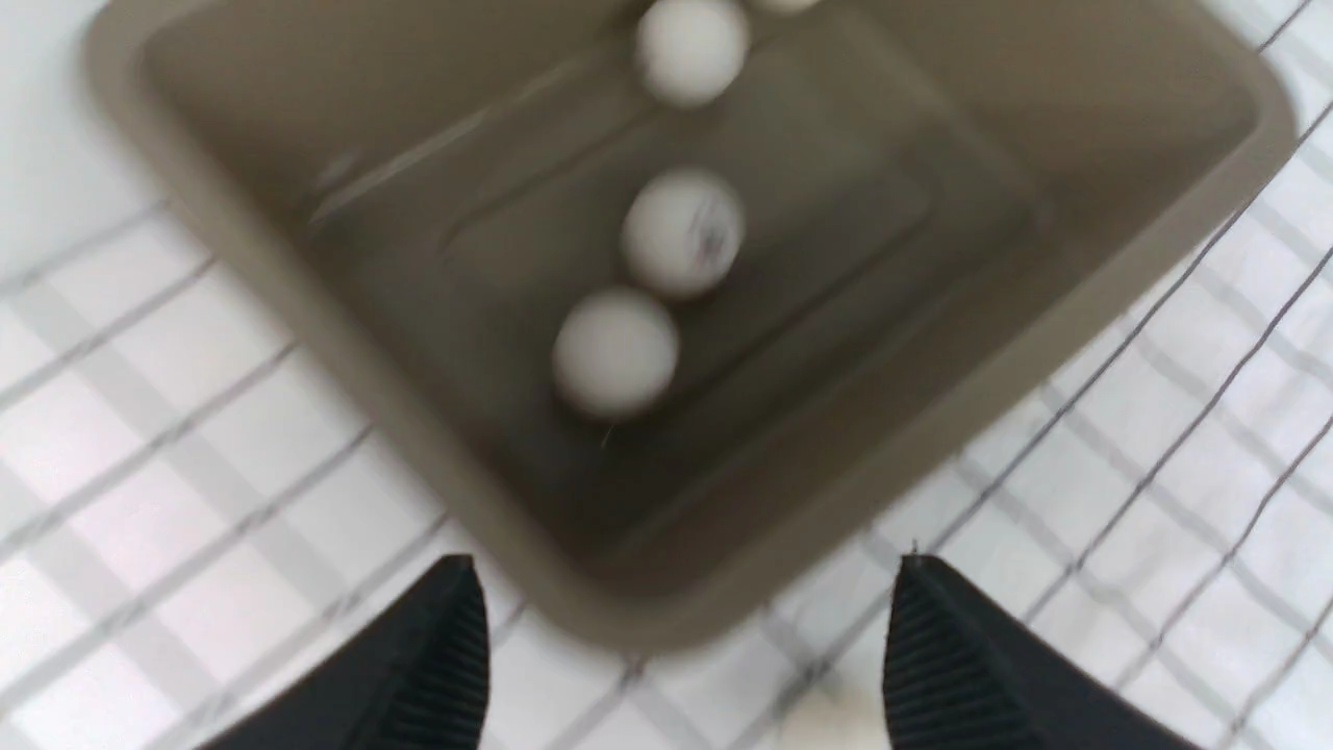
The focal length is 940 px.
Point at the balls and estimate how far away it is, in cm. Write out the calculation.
Pixel: (615, 353)
Edges: (561, 329), (670, 380)
Span in the image = sqrt((670 - 561)^2 + (380 - 329)^2) = 120 px
Physical span ≈ 4.0 cm
Depth = focal length * physical span / span in the image = 940 * 4.0 / 120 = 31.3 cm
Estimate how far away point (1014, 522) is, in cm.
33.1
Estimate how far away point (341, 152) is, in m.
0.297
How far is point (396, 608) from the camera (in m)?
0.098
